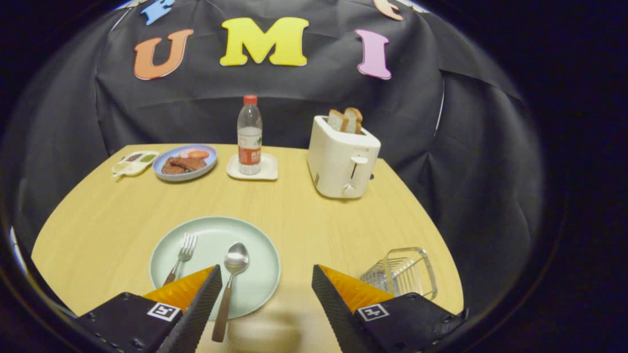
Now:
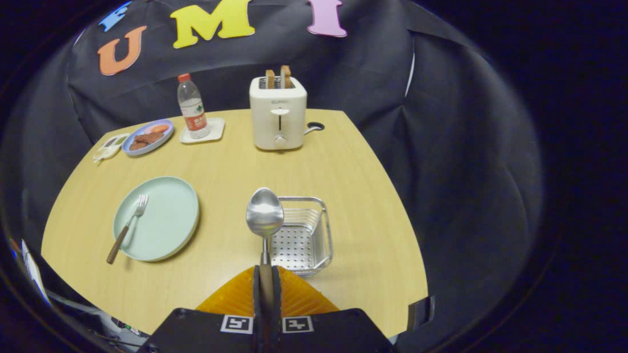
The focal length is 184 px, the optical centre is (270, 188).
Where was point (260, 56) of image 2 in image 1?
[308, 91]
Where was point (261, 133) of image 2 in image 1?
[332, 179]
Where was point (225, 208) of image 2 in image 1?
[301, 261]
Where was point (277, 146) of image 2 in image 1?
[344, 195]
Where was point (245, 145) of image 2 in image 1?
[305, 190]
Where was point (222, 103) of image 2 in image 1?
[264, 138]
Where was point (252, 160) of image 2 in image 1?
[316, 206]
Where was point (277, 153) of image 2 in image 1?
[340, 202]
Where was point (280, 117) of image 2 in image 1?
[355, 166]
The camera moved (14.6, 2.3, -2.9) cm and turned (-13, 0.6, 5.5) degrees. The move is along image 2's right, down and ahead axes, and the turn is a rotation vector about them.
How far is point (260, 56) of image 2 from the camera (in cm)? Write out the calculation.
In image 1: (308, 91)
Lens distortion: too large to triangulate
Depth: about 54.1 cm
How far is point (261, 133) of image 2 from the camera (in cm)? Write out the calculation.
In image 1: (332, 179)
Lens distortion: too large to triangulate
Depth: about 40.8 cm
